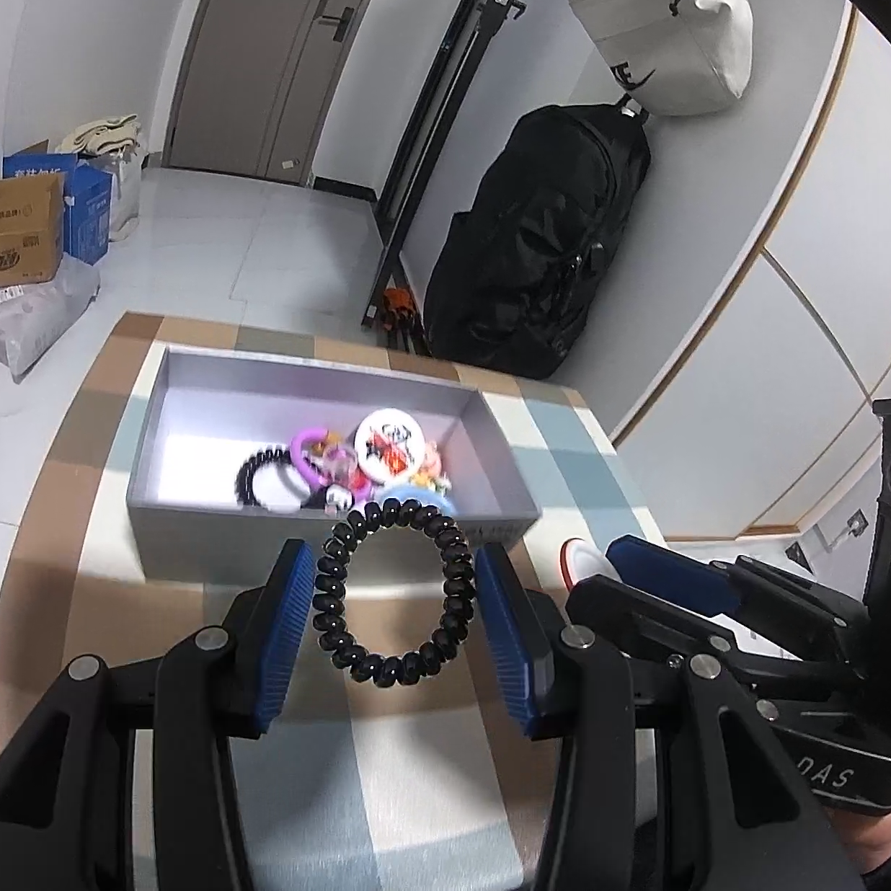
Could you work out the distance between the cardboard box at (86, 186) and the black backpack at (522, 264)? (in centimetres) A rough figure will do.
112

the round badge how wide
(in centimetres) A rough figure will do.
4

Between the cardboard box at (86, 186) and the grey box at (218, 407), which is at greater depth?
cardboard box

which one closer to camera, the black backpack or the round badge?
round badge

